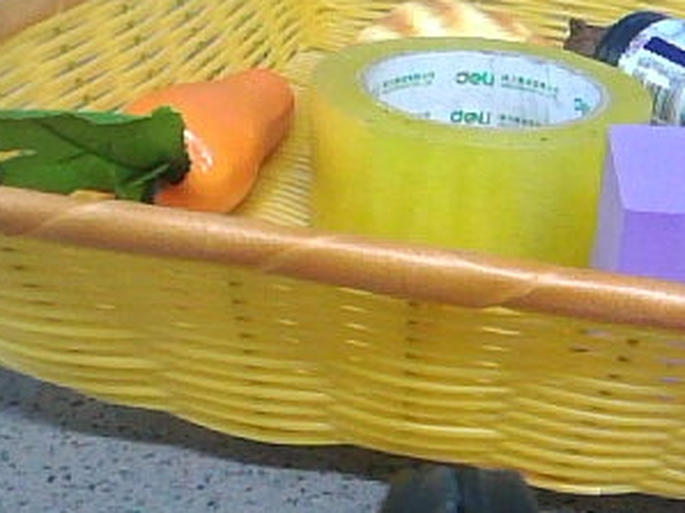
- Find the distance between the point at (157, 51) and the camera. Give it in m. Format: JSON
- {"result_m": 0.414}
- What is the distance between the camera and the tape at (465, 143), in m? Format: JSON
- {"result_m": 0.317}
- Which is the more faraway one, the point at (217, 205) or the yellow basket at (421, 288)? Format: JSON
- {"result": "point at (217, 205)"}
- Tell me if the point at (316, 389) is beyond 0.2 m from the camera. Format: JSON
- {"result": true}
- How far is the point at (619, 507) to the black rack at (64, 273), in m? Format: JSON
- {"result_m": null}
